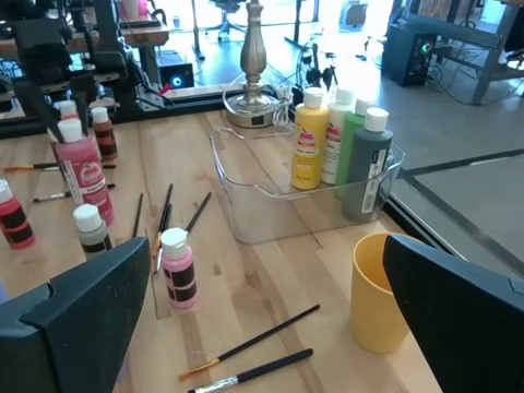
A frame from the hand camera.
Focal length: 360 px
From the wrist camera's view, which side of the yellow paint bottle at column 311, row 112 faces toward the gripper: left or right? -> Left.
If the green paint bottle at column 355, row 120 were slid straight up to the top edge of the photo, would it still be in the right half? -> Yes.
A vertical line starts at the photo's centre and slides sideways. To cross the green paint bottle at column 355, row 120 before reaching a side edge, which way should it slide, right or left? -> Right.
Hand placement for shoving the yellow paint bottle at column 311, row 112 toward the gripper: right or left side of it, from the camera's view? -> Right.
